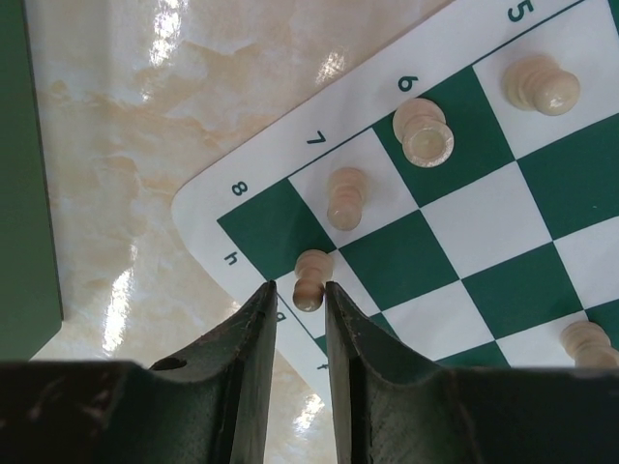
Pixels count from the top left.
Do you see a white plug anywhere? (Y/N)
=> N
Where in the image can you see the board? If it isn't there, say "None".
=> (406,261)
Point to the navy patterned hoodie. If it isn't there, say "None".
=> None
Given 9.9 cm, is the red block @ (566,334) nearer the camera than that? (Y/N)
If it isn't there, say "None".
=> None
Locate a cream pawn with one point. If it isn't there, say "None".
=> (312,275)
